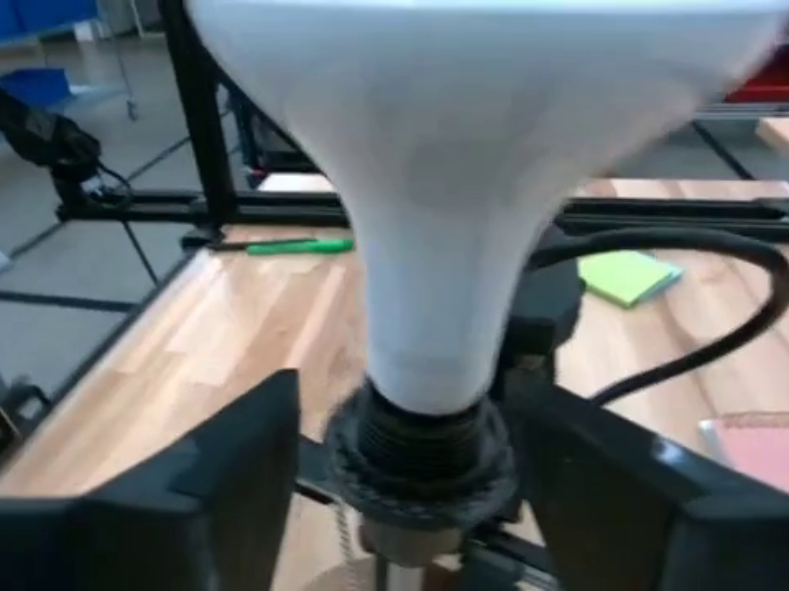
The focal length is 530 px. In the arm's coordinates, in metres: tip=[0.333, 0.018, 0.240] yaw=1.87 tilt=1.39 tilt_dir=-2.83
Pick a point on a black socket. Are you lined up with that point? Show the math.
Black socket: pixel (419, 452)
Going straight down, the gripper lands: below the image
Offset right in the image ≈ 0.004 m
Offset up in the image ≈ 0.021 m
Image right, in the arm's axes = (cos(yaw), sin(yaw)) = (cos(1.87), sin(1.87)) = (-0.295, 0.956)
Image up, in the arm's axes = (-sin(yaw), cos(yaw)) = (-0.956, -0.295)
Move = offset right × image right + offset up × image up = 0.004 × (-0.295, 0.956) + 0.021 × (-0.956, -0.295) = (-0.021, -0.002) m
Goal = tip + move = (0.333, 0.018) + (-0.021, -0.002) = (0.312, 0.016) m
Distance to move = √((-0.021)² + (-0.002)²) = 0.021 m
Lined up (within 0.02 m)? 0.021 ≥ 0.02, so no
